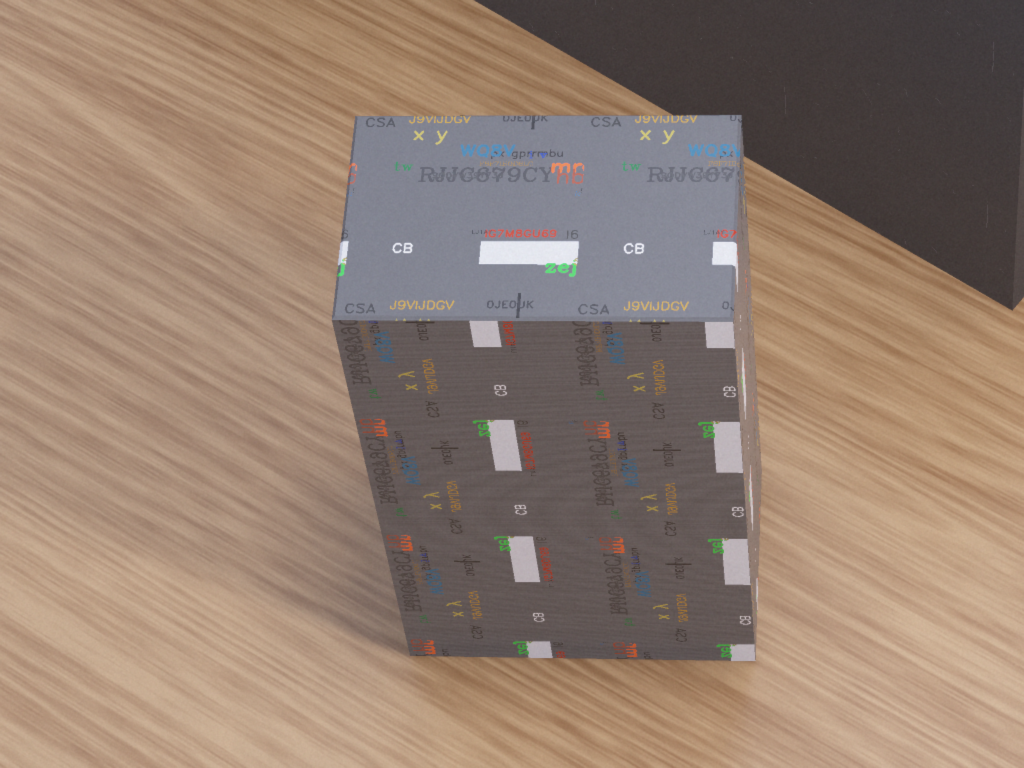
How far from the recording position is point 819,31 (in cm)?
98.0

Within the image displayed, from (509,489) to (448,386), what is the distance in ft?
0.161

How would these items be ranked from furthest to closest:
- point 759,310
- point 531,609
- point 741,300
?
point 759,310, point 531,609, point 741,300

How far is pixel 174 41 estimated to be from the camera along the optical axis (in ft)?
3.621

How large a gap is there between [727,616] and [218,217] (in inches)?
8.75

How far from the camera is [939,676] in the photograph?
95.5cm

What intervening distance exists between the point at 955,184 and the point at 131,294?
0.249 meters

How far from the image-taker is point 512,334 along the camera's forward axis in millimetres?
835

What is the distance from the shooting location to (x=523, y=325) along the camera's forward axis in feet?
2.729

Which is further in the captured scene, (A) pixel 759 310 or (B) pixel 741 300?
(A) pixel 759 310

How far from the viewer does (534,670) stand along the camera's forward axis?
0.967 m

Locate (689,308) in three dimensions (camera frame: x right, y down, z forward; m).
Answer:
(0.042, -0.018, 0.827)

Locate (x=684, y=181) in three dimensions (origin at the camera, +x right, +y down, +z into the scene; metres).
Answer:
(0.042, -0.049, 0.848)

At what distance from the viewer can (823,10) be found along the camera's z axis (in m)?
0.971

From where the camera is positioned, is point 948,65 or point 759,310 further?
point 759,310

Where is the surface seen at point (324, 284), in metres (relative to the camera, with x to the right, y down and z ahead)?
(-0.056, -0.030, 1.046)

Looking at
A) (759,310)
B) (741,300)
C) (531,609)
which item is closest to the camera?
(741,300)

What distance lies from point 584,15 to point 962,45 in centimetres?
16.1

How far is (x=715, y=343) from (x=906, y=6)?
0.504 feet

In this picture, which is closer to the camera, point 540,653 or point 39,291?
point 540,653

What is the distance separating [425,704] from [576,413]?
136 millimetres

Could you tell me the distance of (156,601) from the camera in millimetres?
990

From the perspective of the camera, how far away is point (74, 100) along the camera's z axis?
1.094 meters
